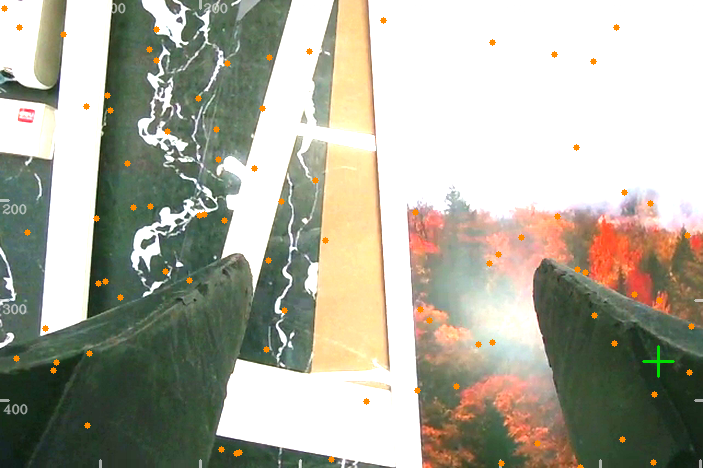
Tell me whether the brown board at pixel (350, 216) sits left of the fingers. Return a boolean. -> True
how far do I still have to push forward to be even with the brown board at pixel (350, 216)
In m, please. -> Approx. 0.115 m.
